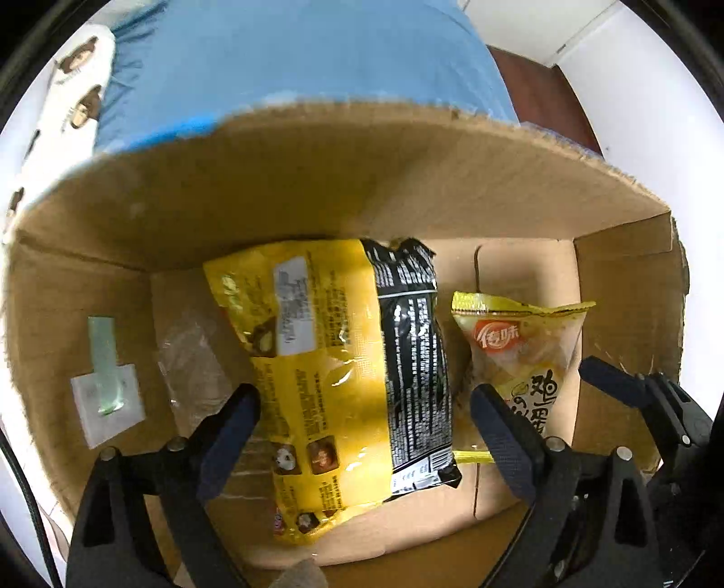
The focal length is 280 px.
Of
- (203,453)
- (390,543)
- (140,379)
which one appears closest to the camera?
(203,453)

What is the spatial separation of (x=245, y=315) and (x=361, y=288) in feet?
0.163

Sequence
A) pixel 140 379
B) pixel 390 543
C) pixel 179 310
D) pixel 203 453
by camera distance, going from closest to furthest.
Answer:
pixel 203 453, pixel 140 379, pixel 179 310, pixel 390 543

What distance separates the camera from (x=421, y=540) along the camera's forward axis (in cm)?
16.2

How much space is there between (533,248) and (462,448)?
0.148m

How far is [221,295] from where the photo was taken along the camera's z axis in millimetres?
108

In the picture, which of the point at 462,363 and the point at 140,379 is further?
the point at 462,363

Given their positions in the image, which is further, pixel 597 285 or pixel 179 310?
pixel 597 285

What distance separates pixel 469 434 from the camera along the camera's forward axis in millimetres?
149

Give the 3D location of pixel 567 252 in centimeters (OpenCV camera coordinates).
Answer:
(17.0, -4.5, 18.3)

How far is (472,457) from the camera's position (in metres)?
0.148

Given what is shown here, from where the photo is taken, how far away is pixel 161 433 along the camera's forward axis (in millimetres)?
109

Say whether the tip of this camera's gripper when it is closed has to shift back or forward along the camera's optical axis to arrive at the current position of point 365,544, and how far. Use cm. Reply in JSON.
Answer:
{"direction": "forward", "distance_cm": 2.3}

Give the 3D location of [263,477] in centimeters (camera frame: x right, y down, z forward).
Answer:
(-6.1, 10.5, 14.0)

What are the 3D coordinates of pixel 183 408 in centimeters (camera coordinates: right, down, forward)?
(-10.4, 5.9, 12.9)

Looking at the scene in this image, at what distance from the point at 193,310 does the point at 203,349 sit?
0.022 m

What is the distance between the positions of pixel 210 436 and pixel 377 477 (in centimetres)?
8.1

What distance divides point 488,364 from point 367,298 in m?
0.085

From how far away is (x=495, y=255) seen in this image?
0.551 ft

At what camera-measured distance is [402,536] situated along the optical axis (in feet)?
0.519

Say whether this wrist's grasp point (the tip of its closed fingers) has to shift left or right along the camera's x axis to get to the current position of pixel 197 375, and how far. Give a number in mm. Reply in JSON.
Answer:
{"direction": "left", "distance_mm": 91}

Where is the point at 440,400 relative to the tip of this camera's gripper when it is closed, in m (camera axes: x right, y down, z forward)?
(0.038, 0.011, -0.004)

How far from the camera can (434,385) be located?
0.411 feet

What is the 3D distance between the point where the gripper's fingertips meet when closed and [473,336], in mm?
66

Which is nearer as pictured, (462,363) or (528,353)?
(528,353)

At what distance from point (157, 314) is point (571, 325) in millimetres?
235

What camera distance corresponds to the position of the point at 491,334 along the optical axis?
14.3cm
